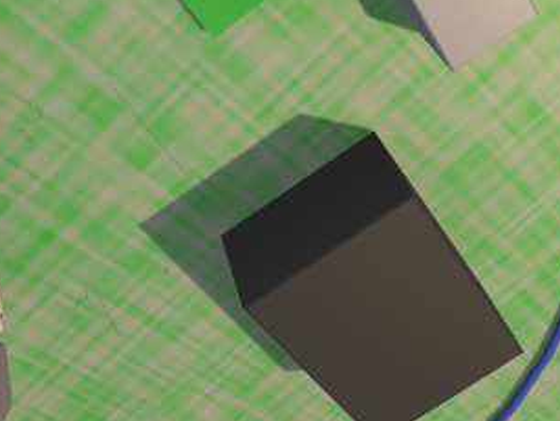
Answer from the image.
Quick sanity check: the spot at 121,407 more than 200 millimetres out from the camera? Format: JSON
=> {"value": true}
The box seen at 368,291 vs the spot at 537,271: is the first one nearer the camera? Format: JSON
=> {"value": true}
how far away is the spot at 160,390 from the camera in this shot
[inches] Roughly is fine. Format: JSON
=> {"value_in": 15}
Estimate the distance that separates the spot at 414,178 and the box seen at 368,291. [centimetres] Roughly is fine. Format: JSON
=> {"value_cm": 5}
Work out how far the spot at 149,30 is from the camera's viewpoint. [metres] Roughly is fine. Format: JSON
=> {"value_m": 0.29}
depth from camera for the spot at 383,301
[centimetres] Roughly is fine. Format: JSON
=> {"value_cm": 32}
